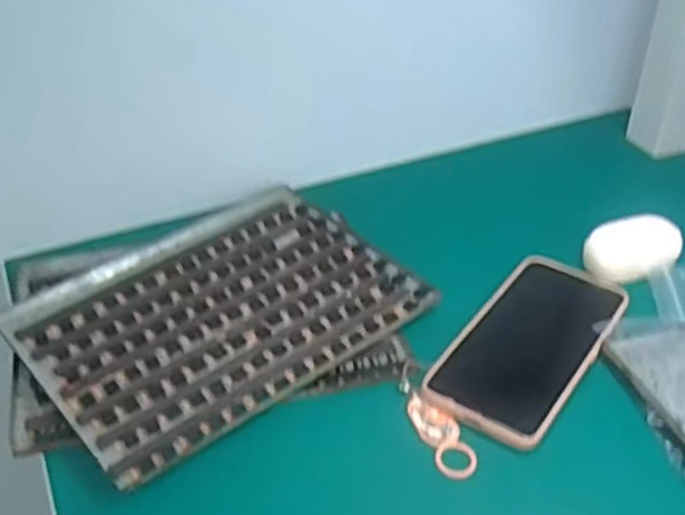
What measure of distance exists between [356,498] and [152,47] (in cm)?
53.8

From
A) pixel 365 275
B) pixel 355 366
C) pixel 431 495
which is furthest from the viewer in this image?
pixel 365 275

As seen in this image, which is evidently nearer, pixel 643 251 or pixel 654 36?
pixel 643 251

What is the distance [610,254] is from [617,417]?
0.145 metres

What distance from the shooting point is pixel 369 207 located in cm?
70.8

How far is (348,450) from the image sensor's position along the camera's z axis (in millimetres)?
468

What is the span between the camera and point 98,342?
1.710 ft

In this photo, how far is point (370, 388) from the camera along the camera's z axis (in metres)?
0.503

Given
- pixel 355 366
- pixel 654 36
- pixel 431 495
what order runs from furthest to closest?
pixel 654 36 > pixel 355 366 > pixel 431 495

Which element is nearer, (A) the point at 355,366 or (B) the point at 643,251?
(A) the point at 355,366

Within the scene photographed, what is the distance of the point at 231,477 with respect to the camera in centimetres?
44.9

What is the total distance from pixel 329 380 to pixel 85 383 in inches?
5.95

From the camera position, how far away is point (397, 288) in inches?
22.25

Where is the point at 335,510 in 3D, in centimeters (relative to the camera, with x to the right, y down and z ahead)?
(-0.4, 14.0, 44.4)

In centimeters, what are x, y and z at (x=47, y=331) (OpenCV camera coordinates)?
(-19.6, 4.9, 52.8)

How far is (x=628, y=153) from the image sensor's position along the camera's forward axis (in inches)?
29.17

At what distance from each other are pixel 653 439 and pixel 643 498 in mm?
39

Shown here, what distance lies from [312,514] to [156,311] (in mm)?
184

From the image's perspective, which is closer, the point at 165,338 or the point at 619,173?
the point at 165,338

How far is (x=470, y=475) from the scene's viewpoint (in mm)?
456

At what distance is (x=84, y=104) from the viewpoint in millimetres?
844

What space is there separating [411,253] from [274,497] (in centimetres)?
29.0

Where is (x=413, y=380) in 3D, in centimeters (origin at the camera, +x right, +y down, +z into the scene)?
(4.4, 7.7, 50.2)
